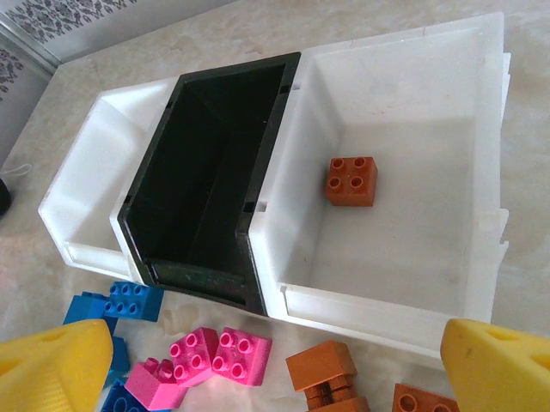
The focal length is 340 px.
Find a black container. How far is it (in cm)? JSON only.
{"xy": [187, 209], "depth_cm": 30.4}
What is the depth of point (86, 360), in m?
0.08
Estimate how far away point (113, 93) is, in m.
0.34
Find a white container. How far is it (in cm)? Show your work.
Location: (381, 274)
Opposite edges: (378, 36), (378, 342)
Size in pixels = 342 - 36 = 306 px
Actual size ≈ 18.4 cm
Distance = focal length * actual size / size in pixels = 340 * 18.4 / 306 = 20.4 cm
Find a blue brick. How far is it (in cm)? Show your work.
Location: (132, 300)
Opposite edges: (130, 319), (136, 284)
Size in pixels = sqrt((136 - 130)^2 + (319 - 284)^2) = 36 px
Actual size ≈ 2.9 cm
Distance = focal length * actual size / size in pixels = 340 * 2.9 / 36 = 27.4 cm
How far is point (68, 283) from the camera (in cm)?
37.6
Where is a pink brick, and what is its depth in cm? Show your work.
Location: (241, 358)
Opposite edges: (217, 350), (265, 364)
Size in pixels = sqrt((265 - 217)^2 + (364 - 350)^2) = 50 px
Actual size ≈ 3.5 cm
Distance = focal length * actual size / size in pixels = 340 * 3.5 / 50 = 23.8 cm
